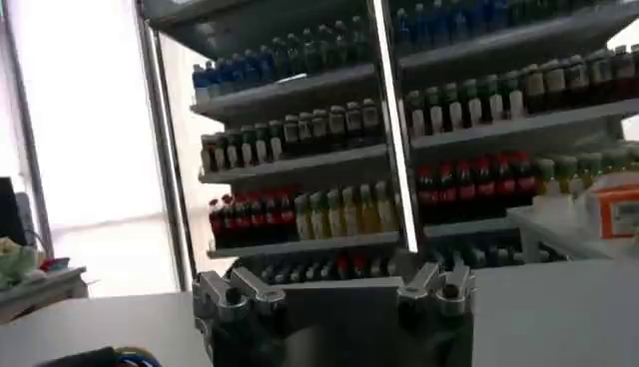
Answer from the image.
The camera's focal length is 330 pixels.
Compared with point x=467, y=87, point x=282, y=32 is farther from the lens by 0.39 metres.
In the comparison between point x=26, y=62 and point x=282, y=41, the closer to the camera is point x=282, y=41.
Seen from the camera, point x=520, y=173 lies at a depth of 1.24 metres.
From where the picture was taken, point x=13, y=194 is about 1.42 metres away.
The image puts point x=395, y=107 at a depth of 1.22 metres.
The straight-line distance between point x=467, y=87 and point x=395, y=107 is 0.33 metres.
